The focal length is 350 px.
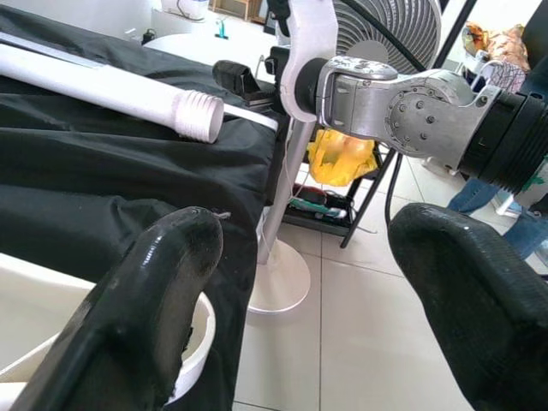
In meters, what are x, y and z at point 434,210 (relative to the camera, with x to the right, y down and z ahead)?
(0.038, 0.000, 0.085)

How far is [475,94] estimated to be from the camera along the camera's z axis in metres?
0.213

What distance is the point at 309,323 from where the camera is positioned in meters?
0.924

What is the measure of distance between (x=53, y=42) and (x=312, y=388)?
2.779 ft

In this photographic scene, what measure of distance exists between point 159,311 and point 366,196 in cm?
103.6

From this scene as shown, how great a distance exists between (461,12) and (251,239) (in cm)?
66.8

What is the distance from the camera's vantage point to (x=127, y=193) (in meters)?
0.251

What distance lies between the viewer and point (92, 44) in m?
0.430

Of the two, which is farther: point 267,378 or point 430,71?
point 267,378

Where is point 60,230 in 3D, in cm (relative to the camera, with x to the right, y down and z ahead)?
(-13.7, 1.3, 20.4)

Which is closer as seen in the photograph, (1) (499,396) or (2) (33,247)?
(1) (499,396)

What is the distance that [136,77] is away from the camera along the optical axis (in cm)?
31.9

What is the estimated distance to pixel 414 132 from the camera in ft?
0.759

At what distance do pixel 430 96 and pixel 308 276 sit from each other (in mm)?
820

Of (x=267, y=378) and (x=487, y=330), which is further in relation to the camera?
(x=267, y=378)

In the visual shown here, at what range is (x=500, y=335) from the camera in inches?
2.39

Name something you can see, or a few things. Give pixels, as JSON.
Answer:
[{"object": "pedestal fan", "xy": [377, 35]}]

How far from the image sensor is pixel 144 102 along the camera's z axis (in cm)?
31.2
